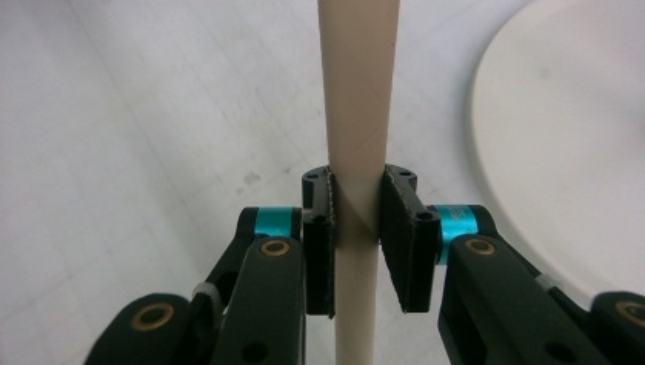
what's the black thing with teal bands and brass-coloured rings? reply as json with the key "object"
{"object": "robot gripper"}
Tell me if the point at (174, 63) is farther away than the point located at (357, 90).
Yes.
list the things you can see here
robot gripper, long beige stick, round white plate-like object
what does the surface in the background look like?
it's a pale, whitish surface with faint lines and a few smudges.
